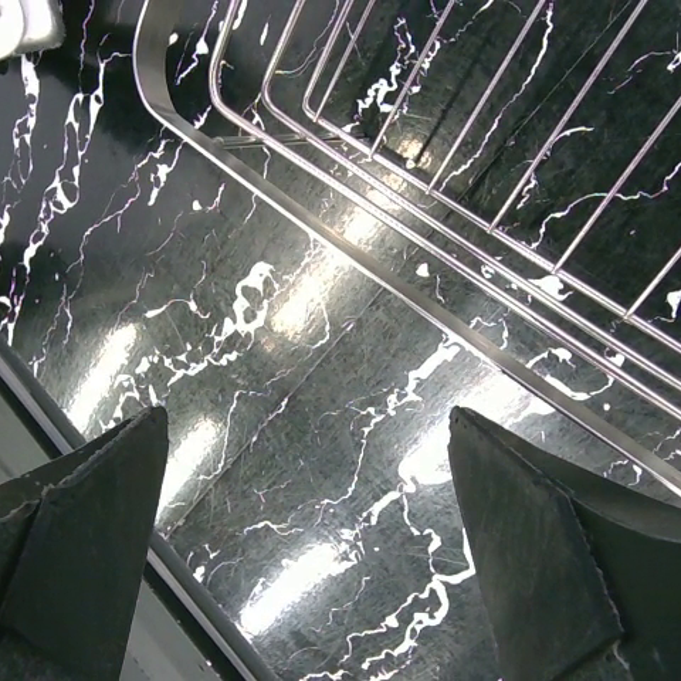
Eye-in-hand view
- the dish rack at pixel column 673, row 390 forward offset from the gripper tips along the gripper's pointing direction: 4.7 centimetres.
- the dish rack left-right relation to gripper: Right.
